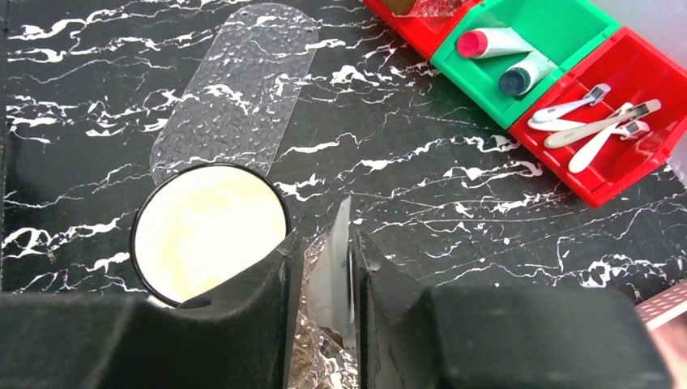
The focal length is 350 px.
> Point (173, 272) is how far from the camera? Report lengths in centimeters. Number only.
19.1
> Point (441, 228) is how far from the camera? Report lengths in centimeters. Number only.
35.3
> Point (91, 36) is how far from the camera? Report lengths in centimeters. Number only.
40.0
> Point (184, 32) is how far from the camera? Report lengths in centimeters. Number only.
41.9
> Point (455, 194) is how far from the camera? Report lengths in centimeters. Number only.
37.2
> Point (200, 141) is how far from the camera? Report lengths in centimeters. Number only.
36.0
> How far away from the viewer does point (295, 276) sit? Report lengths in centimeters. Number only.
12.1
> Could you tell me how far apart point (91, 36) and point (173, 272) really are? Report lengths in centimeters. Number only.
36.7
